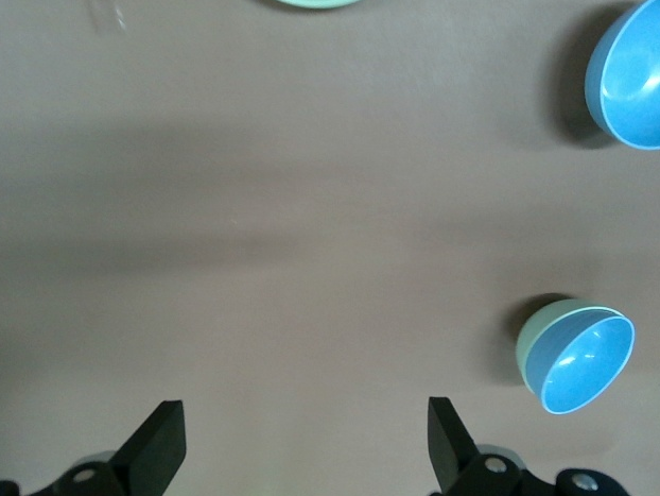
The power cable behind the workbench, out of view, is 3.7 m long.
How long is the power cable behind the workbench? It is 3.7 m long.
which of point [509, 451] and the green bowl near [526, 339] does the camera see from farther away
Return JSON. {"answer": "point [509, 451]"}
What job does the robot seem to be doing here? It seems to be stacking bowls inside one another.
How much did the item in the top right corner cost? I can't tell its price from the photo.
Is it the case that point [416, 227] lies farther from the camera than point [65, 81]? Return JSON. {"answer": true}
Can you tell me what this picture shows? Two black gripper fingers reach in over a plain pale surface, where there is a blue bowl at the upper right, a smaller blue bowl nested in a light green one below it, and part of a light green object at the top edge.
Please give distance of the blue bowl near [586, 361] from the green bowl near [526, 339]. (Unit: m) Return JSON. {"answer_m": 0.090}
How far does the camera sit from the blue bowl near [586, 361]? (Unit: m) Return JSON. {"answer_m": 0.498}
